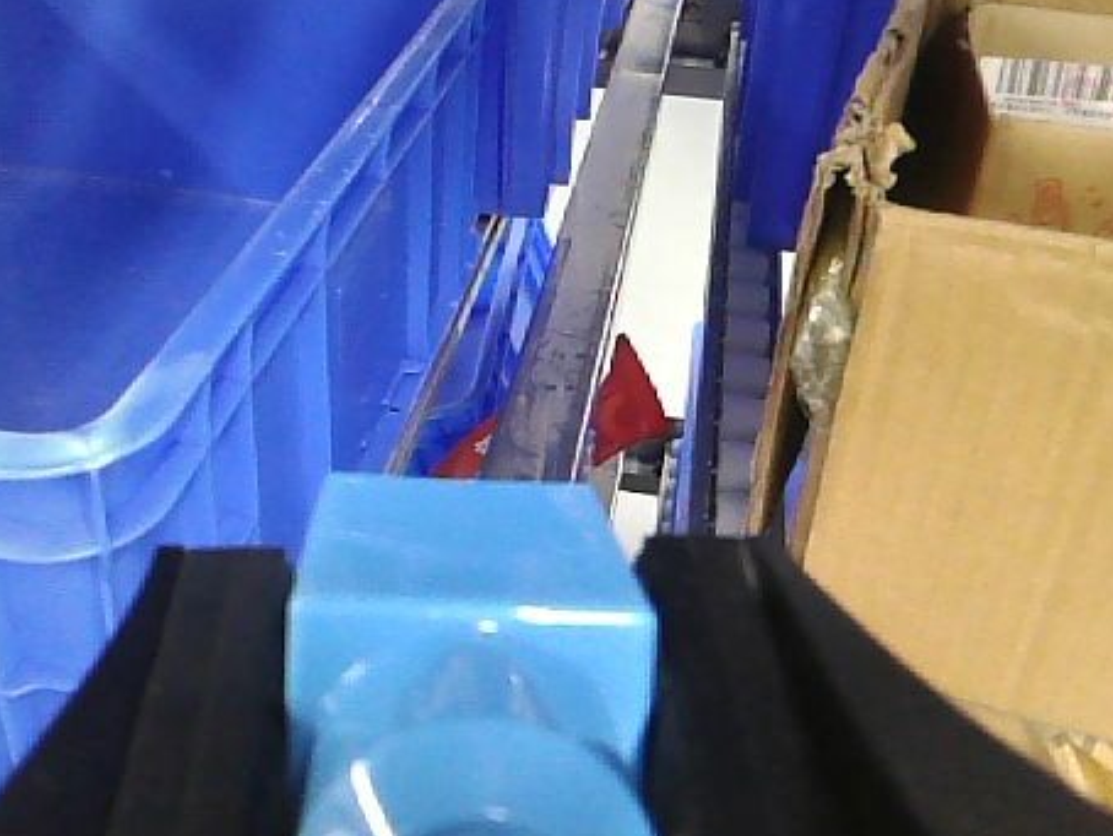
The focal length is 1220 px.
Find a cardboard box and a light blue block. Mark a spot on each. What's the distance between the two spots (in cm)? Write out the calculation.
Cardboard box: at (1048, 371), depth ≈ 29.5 cm
Light blue block: at (474, 699), depth ≈ 9.1 cm
Difference in the image plane ≈ 14.1 cm
Depth difference = 29.5 - 9.1 = 20.4 cm
Total distance = √(difference in the image plane² + depth difference²) = √(14.1² + 20.4²) = 24.8 cm
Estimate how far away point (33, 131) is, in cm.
69.1
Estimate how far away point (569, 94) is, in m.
0.651
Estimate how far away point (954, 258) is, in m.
0.290
